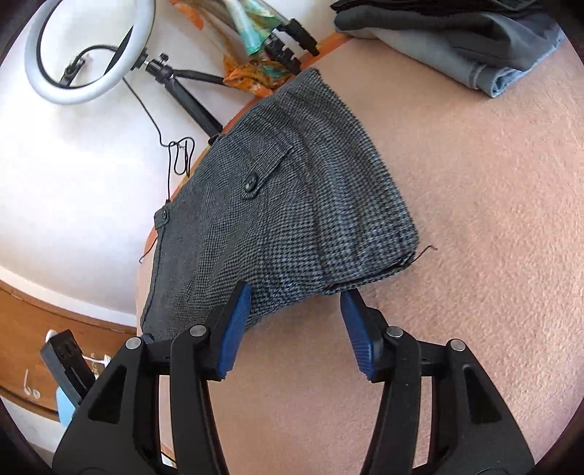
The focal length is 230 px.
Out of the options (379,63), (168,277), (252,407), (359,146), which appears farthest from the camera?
(168,277)

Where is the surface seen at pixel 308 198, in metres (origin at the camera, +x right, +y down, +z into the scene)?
(0.009, -0.020, 0.132)

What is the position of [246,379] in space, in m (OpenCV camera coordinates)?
(-0.039, 0.124, 0.157)

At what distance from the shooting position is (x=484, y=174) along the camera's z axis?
0.088m

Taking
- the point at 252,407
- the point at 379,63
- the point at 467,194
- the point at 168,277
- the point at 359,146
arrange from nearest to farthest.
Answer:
the point at 467,194
the point at 359,146
the point at 252,407
the point at 379,63
the point at 168,277

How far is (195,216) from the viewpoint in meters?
0.264

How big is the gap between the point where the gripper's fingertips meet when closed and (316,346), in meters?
0.038

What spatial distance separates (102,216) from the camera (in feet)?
1.620

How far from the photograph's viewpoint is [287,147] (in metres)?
0.170

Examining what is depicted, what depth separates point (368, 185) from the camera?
0.110 meters

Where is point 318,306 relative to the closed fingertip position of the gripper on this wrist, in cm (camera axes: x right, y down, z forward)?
(1.5, 1.1, 1.0)

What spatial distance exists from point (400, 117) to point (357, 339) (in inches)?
5.84

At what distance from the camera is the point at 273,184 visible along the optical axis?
0.172 meters

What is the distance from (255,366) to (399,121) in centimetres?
21.6

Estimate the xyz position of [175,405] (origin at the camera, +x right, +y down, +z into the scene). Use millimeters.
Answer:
(-32, 46, 41)

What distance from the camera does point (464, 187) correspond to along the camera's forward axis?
9.6cm

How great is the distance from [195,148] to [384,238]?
43.6cm

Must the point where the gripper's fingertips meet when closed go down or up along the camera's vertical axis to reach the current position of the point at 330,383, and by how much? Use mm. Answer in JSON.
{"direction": "down", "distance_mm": 55}

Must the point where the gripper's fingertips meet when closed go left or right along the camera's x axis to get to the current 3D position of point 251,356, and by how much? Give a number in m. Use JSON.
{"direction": "left", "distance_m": 0.036}

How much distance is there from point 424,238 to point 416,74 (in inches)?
5.65

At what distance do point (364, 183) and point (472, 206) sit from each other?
6.2cm

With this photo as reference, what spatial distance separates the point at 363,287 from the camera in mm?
123

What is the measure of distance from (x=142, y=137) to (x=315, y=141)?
408 mm

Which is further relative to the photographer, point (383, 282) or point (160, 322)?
point (160, 322)

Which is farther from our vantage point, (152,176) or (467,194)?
(152,176)

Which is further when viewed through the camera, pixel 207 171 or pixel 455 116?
pixel 207 171

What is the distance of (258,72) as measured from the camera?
26.9 centimetres
